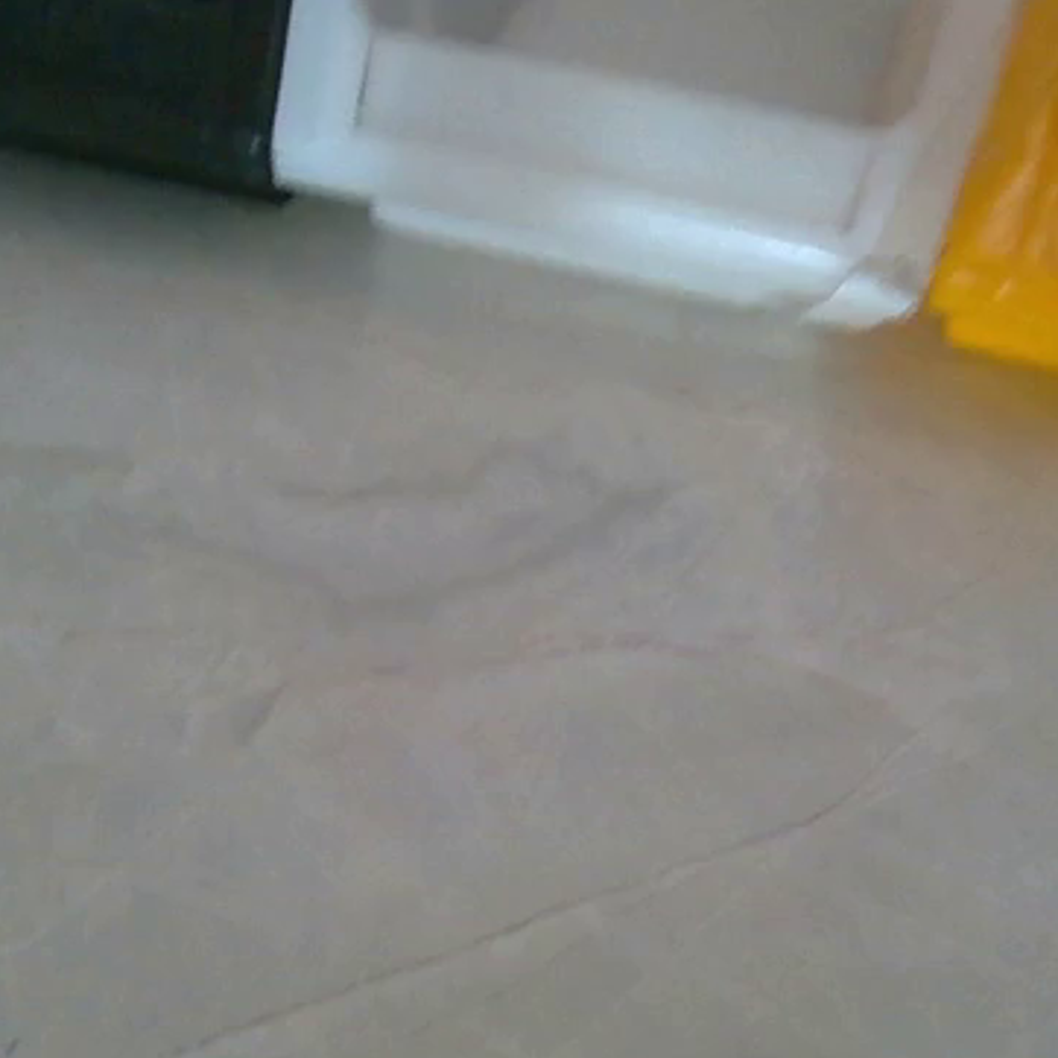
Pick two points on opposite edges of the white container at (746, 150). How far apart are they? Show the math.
True size ≈ 12.3 cm
Edges: (276, 162), (963, 162)
Size in pixels = 963 - 276 = 687 px
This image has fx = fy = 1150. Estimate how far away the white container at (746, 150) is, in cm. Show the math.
Depth = focal length × true size / size in pixels = 1150 × 12.3 / 687 = 20.6 cm
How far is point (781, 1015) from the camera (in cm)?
15.3
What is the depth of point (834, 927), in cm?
16.1
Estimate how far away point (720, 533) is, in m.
0.203
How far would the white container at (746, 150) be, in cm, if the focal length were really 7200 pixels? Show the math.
Depth = focal length × true size / size in pixels = 7200 × 12.3 / 687 = 128.9 cm
